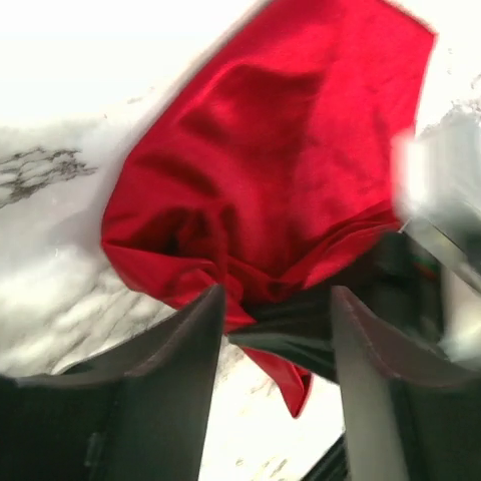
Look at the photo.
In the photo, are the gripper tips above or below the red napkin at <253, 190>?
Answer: Below.
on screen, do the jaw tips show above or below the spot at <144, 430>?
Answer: Above.
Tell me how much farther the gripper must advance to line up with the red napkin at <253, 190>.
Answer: 8.3 cm.
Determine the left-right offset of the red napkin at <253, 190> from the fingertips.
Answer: Left: 1.7 cm.
